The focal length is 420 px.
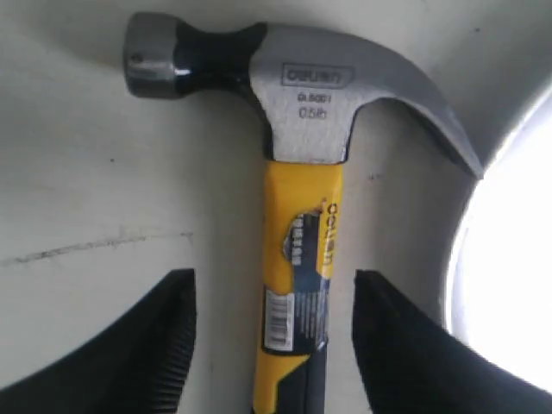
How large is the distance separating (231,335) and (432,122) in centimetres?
11.1

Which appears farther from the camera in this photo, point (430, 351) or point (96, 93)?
point (96, 93)

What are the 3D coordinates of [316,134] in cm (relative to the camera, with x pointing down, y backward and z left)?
(-1.5, -12.2, -1.2)

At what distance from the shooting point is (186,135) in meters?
0.143

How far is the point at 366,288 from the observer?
0.345 feet

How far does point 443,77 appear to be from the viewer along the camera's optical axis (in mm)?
144

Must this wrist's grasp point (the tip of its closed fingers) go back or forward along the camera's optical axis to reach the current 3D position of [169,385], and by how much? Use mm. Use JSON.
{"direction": "back", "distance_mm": 26}

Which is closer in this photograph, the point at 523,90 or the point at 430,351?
the point at 430,351

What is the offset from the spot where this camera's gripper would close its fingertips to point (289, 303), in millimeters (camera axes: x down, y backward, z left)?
(7, -24, -3)

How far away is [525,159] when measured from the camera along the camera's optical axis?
15.1 cm

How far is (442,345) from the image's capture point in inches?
3.15

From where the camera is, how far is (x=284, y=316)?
14.5cm

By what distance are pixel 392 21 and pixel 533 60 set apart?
5.1 centimetres

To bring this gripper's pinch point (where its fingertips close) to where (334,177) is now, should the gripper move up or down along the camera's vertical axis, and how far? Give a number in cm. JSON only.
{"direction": "up", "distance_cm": 3.5}

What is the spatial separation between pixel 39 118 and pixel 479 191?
0.472 feet

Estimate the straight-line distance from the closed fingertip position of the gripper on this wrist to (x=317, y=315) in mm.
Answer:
33

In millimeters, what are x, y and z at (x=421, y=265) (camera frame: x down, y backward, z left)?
(30, -167, -57)

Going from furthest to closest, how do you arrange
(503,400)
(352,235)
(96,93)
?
(352,235) > (96,93) > (503,400)

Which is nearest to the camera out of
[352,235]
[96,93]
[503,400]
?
[503,400]

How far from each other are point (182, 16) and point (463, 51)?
9.2 cm

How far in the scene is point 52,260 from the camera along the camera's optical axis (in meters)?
0.153

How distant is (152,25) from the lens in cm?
11.4

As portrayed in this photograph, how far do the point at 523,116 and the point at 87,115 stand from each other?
139mm

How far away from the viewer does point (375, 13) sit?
136 mm

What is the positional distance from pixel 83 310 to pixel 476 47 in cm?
16.8

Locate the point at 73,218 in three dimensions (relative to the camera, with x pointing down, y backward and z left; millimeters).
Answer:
(11, -149, 70)

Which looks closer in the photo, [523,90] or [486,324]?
[523,90]
